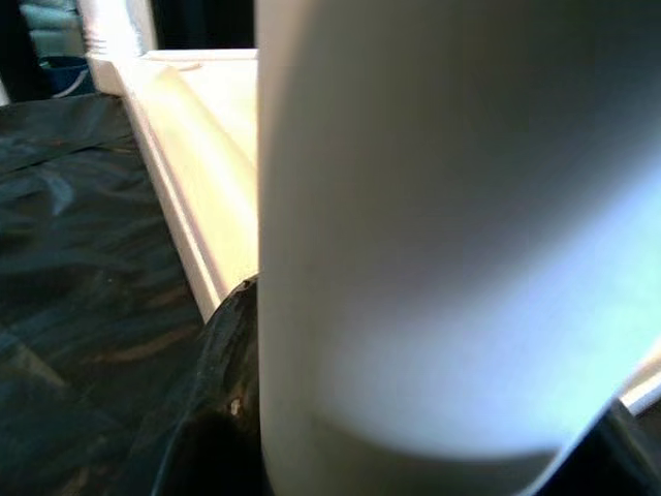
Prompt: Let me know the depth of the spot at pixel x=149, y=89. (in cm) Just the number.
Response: 34.3

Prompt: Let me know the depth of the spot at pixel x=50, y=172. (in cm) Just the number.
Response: 27.4

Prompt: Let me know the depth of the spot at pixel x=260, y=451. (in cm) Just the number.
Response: 6.3

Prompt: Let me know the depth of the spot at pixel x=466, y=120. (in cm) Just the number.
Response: 4.7

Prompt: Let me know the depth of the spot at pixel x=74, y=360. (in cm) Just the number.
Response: 15.9

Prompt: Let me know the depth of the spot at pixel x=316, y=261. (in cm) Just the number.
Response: 6.1

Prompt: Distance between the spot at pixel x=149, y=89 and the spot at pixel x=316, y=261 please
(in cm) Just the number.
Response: 34.4

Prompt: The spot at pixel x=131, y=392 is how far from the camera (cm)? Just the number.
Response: 15.1

